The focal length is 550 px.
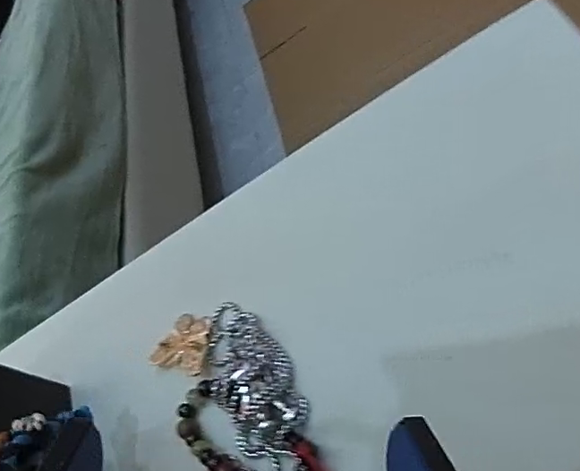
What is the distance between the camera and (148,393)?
0.260m

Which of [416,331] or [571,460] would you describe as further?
[416,331]

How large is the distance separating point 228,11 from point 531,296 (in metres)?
1.284

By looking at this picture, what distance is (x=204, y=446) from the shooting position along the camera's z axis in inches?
8.60

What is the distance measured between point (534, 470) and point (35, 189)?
555 mm

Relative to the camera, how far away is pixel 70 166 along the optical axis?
63.5cm

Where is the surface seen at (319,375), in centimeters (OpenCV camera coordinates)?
(1.2, 5.4, 20.8)

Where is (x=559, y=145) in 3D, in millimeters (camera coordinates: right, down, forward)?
(98, -34, 182)

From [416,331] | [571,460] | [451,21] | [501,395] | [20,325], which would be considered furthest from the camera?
[451,21]

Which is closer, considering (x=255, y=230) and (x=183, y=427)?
(x=183, y=427)

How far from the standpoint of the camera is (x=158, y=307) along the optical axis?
282mm

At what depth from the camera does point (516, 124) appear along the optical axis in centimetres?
19.7

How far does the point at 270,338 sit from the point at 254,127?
0.843m

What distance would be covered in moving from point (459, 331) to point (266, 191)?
0.124 meters

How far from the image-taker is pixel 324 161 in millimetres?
252

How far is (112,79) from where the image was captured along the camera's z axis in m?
0.809

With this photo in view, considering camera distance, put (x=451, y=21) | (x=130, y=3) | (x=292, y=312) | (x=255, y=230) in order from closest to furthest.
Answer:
(x=292, y=312), (x=255, y=230), (x=451, y=21), (x=130, y=3)

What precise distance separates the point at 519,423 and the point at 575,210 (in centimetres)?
7.2

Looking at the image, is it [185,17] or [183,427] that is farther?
[185,17]

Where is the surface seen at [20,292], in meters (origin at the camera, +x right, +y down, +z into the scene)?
(-0.248, 0.049, 0.464)

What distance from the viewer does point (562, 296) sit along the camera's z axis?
0.162 metres

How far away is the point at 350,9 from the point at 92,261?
0.722 meters

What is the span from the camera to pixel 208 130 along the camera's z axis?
1124 millimetres
